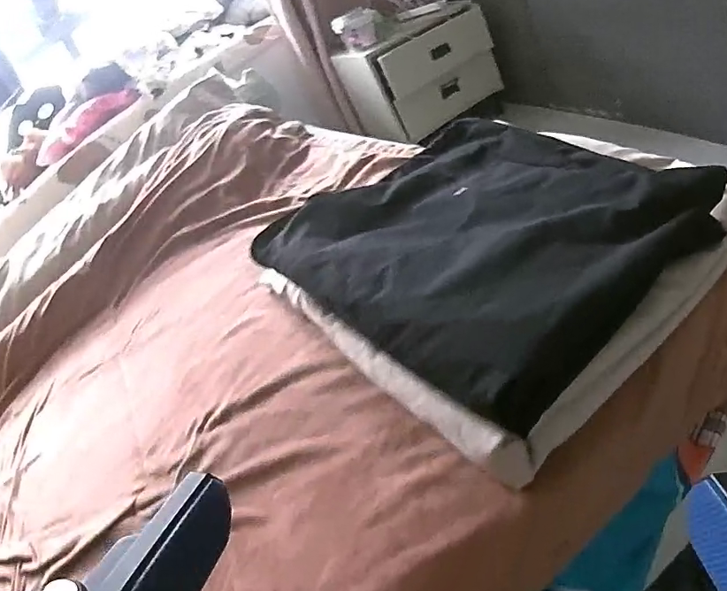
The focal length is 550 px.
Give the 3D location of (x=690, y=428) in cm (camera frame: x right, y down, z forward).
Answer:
(28.0, 11.7, 40.9)

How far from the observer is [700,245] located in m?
0.377

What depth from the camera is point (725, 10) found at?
105.4cm

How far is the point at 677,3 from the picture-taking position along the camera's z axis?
1163 millimetres

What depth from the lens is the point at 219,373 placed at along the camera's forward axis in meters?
0.631

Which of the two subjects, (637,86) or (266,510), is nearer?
(266,510)

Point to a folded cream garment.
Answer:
[570,410]

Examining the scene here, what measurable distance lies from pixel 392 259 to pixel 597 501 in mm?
268

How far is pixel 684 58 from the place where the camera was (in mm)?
1268

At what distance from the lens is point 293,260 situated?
591 mm

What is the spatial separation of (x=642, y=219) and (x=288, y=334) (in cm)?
39.6

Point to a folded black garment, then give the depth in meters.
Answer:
(502, 264), 0.415 meters

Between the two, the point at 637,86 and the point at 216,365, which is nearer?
the point at 216,365

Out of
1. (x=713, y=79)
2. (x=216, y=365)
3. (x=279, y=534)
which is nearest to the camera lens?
(x=279, y=534)

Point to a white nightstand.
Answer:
(423, 69)

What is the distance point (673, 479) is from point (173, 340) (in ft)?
2.135

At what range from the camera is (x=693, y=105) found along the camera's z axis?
4.397ft

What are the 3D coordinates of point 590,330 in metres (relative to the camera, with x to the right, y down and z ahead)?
(0.151, 0.023, 0.347)

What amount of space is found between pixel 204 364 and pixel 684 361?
53.3 centimetres

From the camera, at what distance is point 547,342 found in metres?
0.343

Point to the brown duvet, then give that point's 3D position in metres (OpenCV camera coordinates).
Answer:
(246, 432), at (-0.120, 0.134, 0.535)
